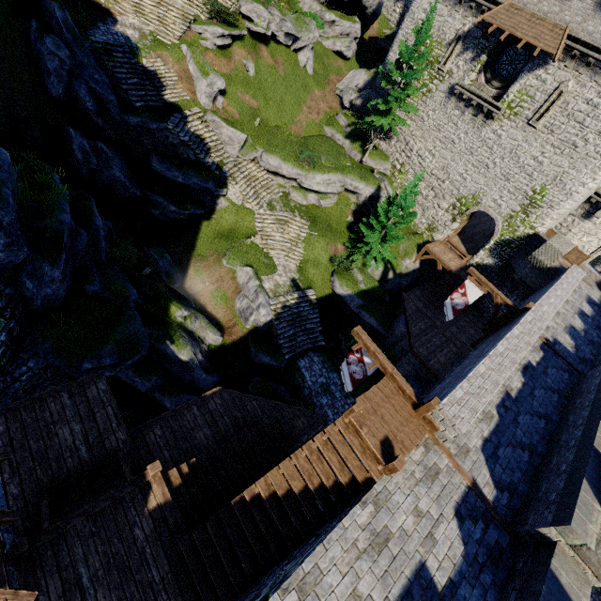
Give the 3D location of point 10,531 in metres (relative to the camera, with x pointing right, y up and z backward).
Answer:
(-7.33, -5.83, -7.61)

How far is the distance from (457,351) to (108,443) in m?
21.3

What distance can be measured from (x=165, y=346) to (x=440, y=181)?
2529 centimetres

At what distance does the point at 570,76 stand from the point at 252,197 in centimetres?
2181

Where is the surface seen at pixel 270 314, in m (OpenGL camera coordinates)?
(-1.93, -0.89, -19.62)

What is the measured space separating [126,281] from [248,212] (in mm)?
10921

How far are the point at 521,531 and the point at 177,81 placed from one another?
93.8ft

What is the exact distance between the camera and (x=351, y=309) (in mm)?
23328

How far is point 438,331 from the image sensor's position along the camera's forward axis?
22250 millimetres

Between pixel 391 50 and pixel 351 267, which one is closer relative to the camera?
pixel 351 267

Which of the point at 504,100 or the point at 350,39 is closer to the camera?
the point at 504,100

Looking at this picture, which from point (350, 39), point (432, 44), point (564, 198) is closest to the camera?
point (564, 198)

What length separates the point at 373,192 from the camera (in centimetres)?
2548

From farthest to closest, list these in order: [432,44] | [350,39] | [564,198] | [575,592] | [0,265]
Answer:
[350,39], [432,44], [564,198], [0,265], [575,592]

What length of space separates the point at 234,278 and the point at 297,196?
9.37 meters

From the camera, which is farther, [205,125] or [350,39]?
[350,39]

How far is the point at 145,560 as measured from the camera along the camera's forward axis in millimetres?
7508

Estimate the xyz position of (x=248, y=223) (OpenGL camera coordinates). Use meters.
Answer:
(-3.96, 5.89, -22.83)

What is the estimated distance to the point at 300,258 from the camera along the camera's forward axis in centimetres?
2342

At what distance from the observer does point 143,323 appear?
14594 mm

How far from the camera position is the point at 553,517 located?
7.65 m

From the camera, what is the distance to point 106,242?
1516 cm

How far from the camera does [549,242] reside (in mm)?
20406
